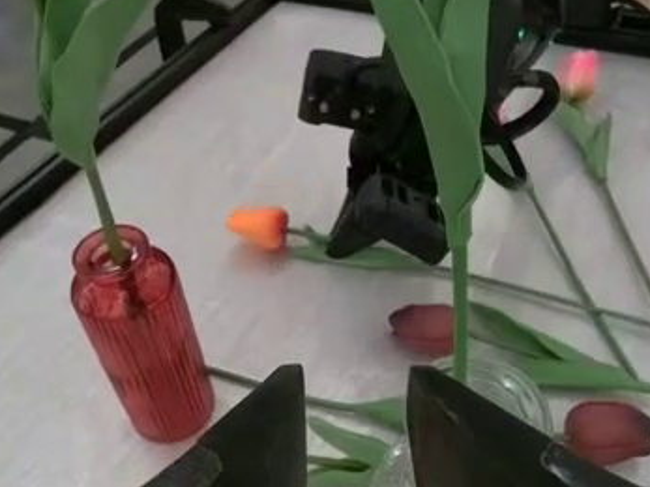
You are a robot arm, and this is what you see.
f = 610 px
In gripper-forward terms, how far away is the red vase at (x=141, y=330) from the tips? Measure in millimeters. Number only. 167
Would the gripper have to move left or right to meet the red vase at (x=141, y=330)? left
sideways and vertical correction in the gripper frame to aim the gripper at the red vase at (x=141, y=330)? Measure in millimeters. left by 86 / down by 61
